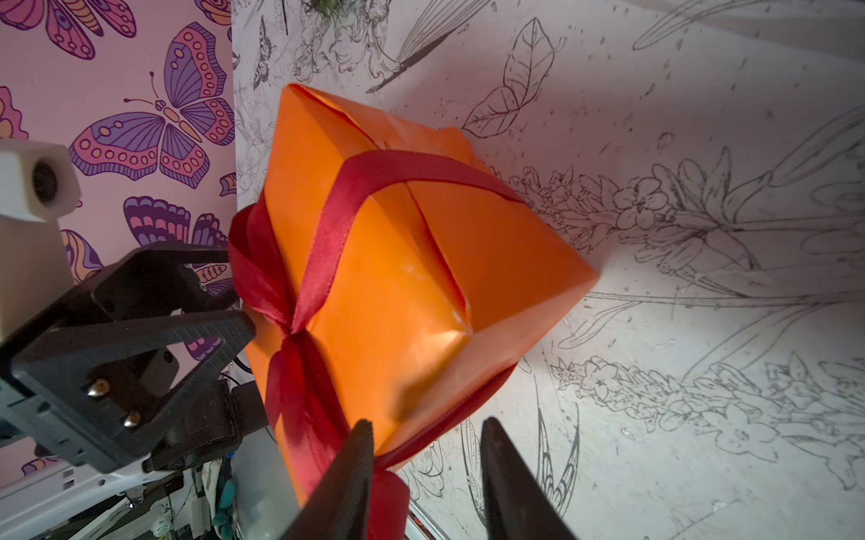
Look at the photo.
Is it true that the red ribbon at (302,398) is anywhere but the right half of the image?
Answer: yes
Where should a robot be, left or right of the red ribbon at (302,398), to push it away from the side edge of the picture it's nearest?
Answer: left
